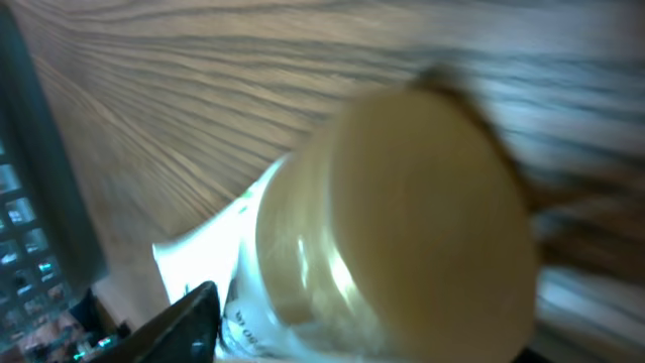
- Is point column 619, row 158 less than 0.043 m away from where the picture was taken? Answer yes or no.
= no
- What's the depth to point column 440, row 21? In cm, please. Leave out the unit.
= 7.0
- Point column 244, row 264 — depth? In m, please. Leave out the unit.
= 0.083
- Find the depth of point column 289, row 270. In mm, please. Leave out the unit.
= 70
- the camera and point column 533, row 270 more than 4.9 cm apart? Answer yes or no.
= yes
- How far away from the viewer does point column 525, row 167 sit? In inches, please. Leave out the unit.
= 2.7
